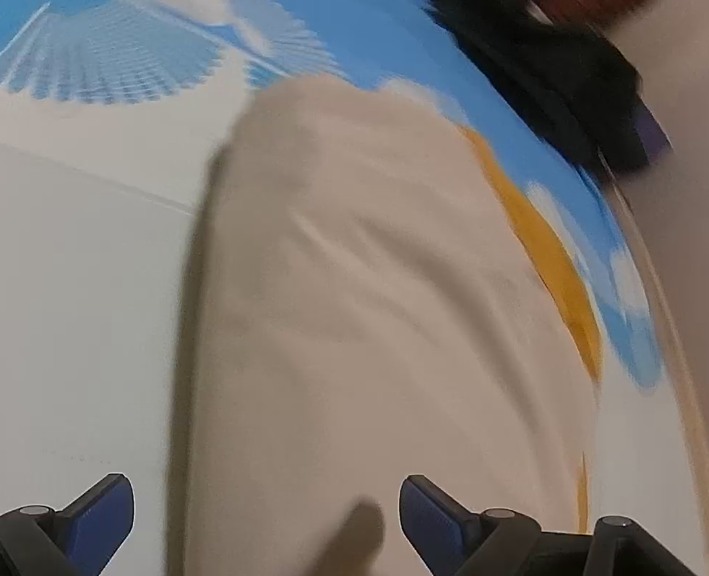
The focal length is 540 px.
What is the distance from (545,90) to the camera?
3.162ft

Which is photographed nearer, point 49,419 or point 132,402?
point 49,419

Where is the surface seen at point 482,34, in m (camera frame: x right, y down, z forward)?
(0.267, -0.505, 0.970)

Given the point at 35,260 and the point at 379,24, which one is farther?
the point at 379,24

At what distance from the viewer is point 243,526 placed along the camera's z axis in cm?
14.5

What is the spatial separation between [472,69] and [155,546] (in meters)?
0.897

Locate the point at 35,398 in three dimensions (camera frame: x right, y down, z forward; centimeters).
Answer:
(-10.9, 3.6, 15.9)

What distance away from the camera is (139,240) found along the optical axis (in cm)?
22.7

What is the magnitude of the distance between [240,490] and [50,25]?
28.8 cm

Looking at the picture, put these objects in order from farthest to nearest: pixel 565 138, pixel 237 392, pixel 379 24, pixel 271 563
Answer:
pixel 565 138 > pixel 379 24 > pixel 237 392 > pixel 271 563

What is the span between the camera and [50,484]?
14.9 centimetres

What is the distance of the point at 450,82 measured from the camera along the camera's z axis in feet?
2.389

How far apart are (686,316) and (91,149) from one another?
1490mm

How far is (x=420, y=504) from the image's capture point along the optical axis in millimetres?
124

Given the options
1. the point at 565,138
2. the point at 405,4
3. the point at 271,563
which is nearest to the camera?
the point at 271,563

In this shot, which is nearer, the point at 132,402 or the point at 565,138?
the point at 132,402

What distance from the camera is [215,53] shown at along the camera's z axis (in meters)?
0.353

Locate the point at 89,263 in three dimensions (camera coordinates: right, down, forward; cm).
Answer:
(-10.8, -1.2, 20.3)

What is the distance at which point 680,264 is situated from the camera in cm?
134.0

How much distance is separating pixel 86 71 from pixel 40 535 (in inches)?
10.51

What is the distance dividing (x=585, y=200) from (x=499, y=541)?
1.017 m

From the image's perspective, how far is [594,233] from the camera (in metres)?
0.901

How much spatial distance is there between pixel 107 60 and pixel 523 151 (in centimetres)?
68.3
